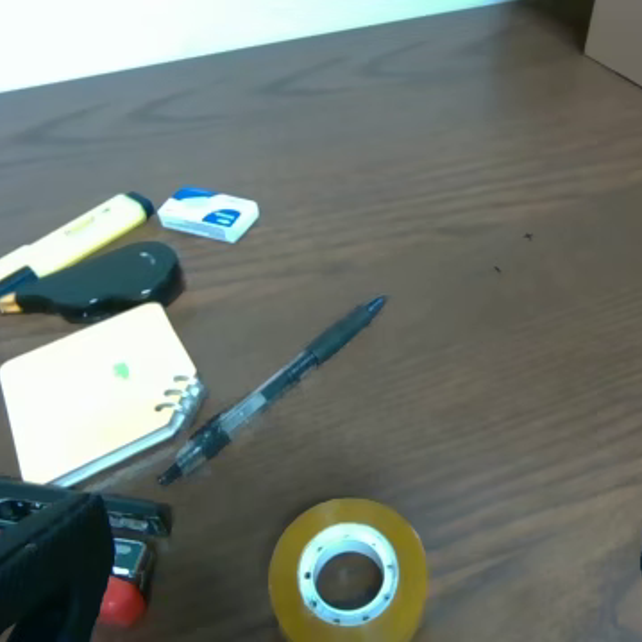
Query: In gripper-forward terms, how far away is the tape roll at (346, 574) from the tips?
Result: Approx. 8.2 cm.
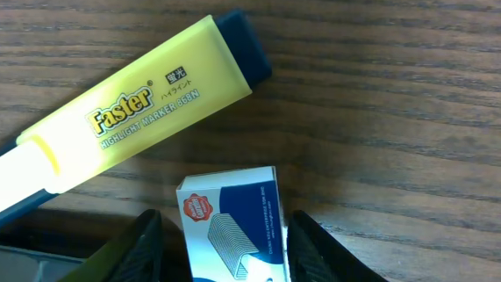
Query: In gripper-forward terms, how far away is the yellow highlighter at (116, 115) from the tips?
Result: Approx. 0.7 cm.
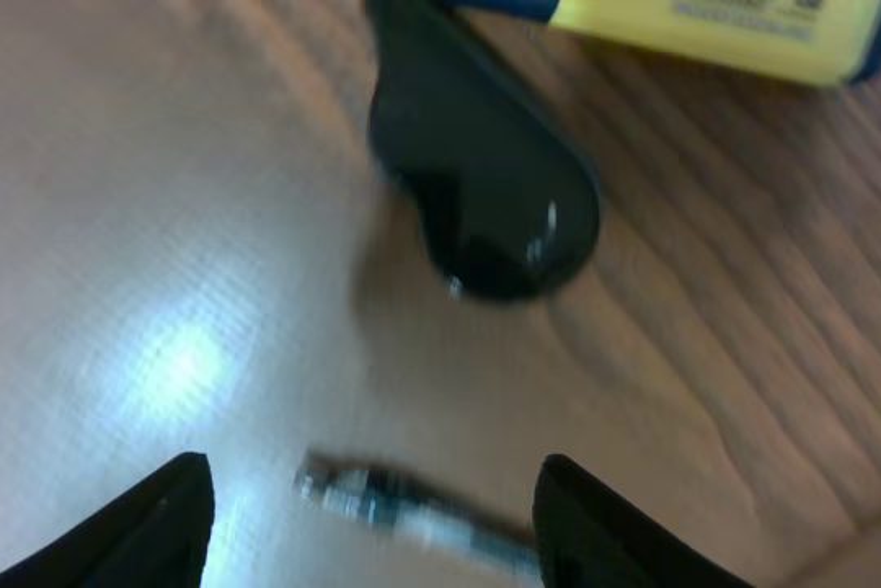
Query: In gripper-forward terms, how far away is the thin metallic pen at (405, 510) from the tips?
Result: Approx. 4.8 cm.
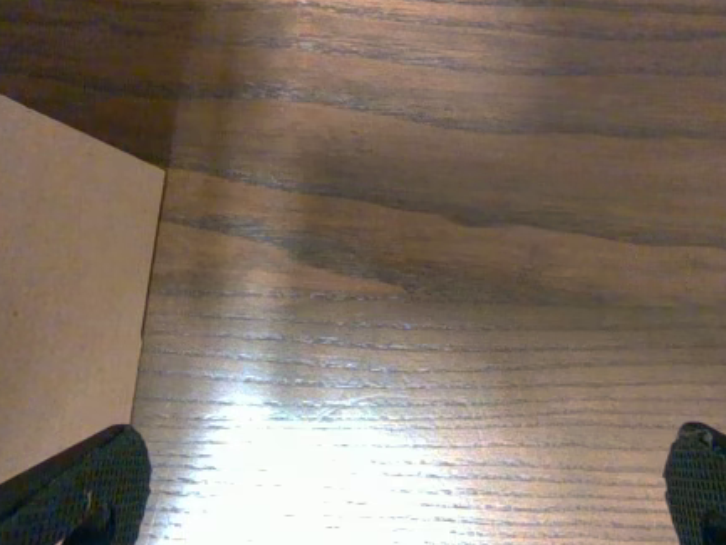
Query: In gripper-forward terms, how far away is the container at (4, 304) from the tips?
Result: Approx. 0.9 cm.
